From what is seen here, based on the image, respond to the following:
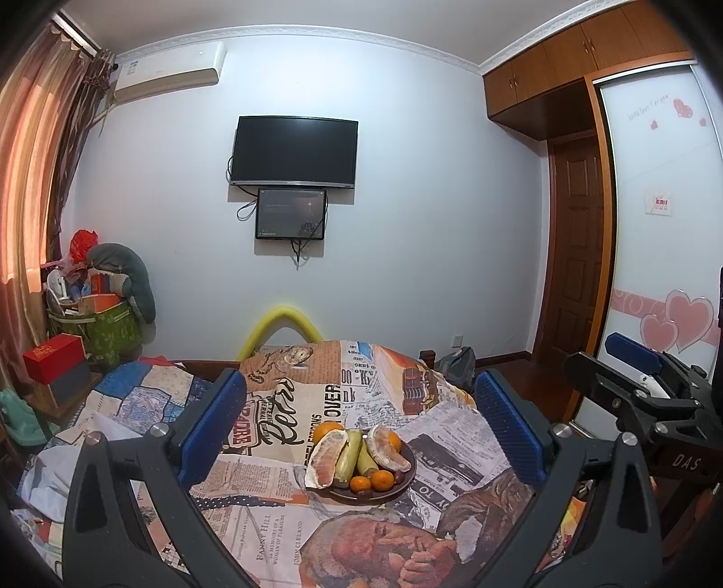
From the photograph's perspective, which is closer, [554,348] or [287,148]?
[287,148]

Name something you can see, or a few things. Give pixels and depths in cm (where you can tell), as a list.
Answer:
- television [294, 151]: 140.0 cm
- printed cloth [280, 529]

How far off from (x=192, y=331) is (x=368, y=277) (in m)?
1.184

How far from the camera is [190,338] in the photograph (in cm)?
150.7

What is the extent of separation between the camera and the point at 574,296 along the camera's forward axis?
174.6 centimetres

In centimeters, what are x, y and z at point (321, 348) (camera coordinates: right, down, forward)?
(-13.3, 18.2, 87.7)

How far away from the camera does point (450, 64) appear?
1.566m

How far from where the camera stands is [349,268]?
5.569 ft

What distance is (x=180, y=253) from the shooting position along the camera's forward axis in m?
1.407

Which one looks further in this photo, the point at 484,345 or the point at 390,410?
the point at 484,345

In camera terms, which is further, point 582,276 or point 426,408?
point 582,276

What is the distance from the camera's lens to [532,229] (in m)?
2.024

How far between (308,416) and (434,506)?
1.230 ft

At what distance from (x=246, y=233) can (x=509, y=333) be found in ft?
7.155

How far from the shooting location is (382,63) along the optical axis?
4.795 feet

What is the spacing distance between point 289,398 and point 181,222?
52.66 inches

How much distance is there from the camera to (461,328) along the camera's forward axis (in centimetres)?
201.1

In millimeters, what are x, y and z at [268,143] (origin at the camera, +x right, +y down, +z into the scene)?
(-531, -841, 1352)
